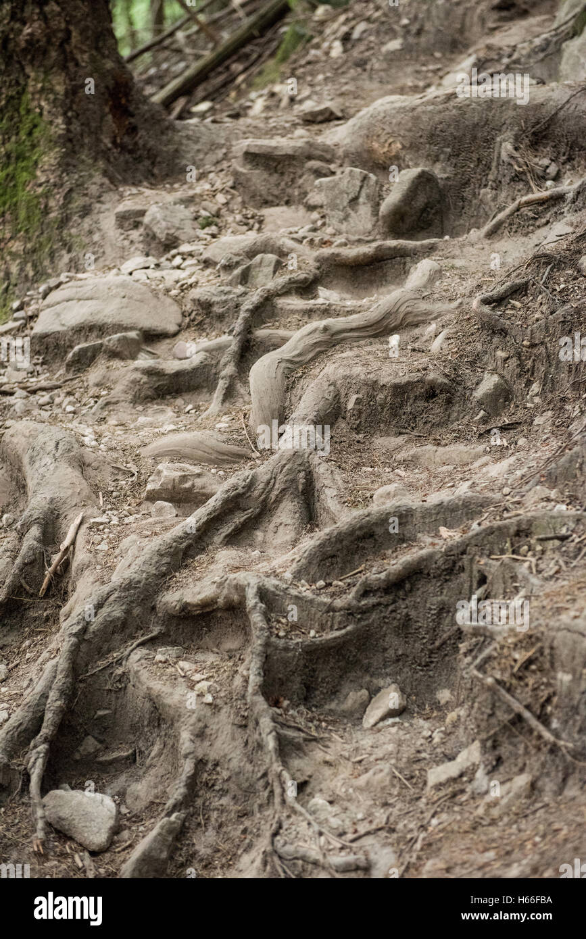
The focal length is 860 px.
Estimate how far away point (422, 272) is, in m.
7.34
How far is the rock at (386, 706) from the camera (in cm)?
462.5
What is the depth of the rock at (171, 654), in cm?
509.4
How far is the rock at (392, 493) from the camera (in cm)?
544.5
